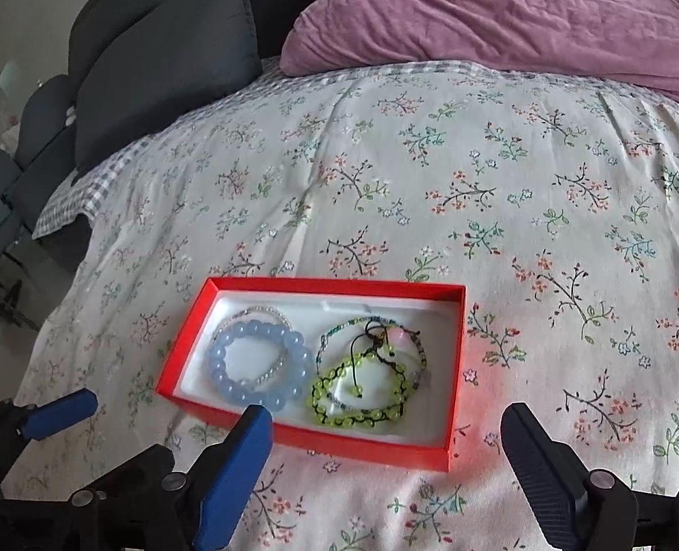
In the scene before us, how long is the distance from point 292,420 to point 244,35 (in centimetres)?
82.0

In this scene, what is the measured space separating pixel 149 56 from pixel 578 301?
942 millimetres

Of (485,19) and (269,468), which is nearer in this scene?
(269,468)

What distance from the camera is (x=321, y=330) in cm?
21.5

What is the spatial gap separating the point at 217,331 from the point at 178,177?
13.68 inches

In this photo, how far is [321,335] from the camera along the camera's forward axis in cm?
21.0

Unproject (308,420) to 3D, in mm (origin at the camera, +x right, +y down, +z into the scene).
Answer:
(-18, 77, 179)

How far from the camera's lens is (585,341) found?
0.615 feet

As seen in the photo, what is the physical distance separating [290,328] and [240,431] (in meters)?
0.126

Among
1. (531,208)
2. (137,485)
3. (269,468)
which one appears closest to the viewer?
(137,485)

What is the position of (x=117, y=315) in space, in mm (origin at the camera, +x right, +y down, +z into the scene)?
(-262, 38, 356)

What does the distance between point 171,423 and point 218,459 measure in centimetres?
19.7

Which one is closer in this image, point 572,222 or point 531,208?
point 572,222

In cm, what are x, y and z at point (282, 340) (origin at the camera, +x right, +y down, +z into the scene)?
(-3.5, 3.9, 21.3)

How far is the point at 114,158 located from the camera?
0.737 metres

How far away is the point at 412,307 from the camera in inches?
7.96

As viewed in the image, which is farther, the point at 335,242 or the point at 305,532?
the point at 335,242

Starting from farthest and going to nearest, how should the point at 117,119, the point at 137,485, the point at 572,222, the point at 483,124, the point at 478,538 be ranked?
the point at 117,119 → the point at 483,124 → the point at 572,222 → the point at 478,538 → the point at 137,485

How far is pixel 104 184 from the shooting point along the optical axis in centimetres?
67.5

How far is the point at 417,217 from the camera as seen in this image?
11.52 inches

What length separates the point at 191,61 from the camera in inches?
25.28

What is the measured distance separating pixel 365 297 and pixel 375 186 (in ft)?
0.472

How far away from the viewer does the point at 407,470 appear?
0.585ft
